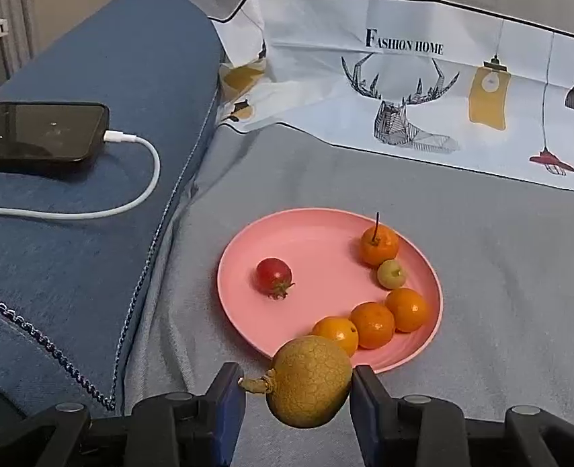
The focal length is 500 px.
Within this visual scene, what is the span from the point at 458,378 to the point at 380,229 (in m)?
0.164

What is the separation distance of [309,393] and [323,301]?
0.312m

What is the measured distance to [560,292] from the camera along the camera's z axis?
1.569 ft

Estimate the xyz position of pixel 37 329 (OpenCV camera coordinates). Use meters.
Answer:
(-0.138, 0.051, 0.247)

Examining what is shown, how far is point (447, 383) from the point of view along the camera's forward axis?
38.9 cm

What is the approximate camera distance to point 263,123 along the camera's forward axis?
66.9 centimetres

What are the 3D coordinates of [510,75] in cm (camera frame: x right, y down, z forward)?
(35.5, -25.7, 71.8)

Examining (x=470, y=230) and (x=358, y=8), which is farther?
(x=358, y=8)

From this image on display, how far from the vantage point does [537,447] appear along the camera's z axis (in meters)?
0.076

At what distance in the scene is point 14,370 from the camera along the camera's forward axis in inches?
8.89

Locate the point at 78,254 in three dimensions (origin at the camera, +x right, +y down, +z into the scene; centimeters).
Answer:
(-13.1, 1.2, 29.5)

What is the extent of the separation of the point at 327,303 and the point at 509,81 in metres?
0.526

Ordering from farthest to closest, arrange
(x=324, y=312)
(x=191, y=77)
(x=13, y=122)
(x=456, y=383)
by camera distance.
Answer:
(x=191, y=77) > (x=324, y=312) > (x=456, y=383) > (x=13, y=122)

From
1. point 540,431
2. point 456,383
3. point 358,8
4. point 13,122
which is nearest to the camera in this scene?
point 540,431

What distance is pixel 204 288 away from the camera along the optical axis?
0.421 meters

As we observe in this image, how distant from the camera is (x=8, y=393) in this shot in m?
0.220

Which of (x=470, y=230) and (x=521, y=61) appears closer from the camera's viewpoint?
(x=470, y=230)

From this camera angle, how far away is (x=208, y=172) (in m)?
0.572

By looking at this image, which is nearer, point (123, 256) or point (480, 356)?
point (123, 256)

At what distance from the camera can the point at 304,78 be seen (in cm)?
76.0

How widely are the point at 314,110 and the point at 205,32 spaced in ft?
0.635

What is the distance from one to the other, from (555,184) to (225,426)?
66.7 centimetres

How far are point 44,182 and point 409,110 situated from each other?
1.836ft
